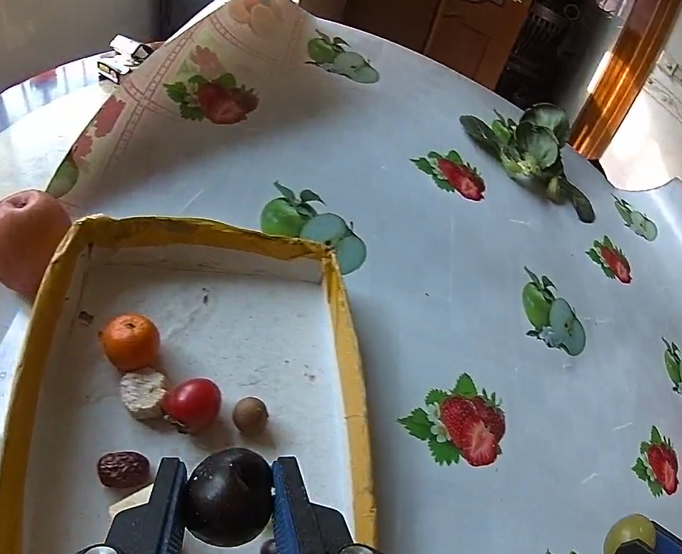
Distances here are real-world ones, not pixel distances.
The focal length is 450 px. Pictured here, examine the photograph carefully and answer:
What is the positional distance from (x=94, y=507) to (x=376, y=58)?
0.553m

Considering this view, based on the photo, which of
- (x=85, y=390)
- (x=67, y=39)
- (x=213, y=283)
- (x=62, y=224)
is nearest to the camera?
(x=85, y=390)

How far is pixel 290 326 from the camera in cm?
31.5

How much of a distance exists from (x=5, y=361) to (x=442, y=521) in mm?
311

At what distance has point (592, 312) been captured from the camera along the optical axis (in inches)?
17.67

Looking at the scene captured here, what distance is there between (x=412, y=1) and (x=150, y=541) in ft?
7.354

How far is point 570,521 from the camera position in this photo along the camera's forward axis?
0.284 m

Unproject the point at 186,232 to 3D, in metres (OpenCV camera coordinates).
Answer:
(-0.105, -0.032, 0.300)

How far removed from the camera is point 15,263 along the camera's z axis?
242 mm

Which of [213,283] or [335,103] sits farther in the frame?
[335,103]

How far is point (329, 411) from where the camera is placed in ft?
0.924

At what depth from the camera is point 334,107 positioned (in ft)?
1.504

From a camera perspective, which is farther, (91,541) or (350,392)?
(350,392)

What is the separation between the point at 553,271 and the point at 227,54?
0.406 meters

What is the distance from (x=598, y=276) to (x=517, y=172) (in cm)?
15.5

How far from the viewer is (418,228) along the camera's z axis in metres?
0.411

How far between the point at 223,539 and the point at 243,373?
0.188m

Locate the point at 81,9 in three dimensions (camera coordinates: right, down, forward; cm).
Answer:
(-75.1, -92.7, 111.8)

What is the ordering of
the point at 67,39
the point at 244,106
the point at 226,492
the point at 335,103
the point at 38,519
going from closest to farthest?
the point at 226,492
the point at 38,519
the point at 244,106
the point at 335,103
the point at 67,39

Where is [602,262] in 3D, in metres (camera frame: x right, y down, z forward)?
(0.337, -0.033, 0.510)

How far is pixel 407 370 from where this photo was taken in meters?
0.327

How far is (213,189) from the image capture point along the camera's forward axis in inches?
14.58
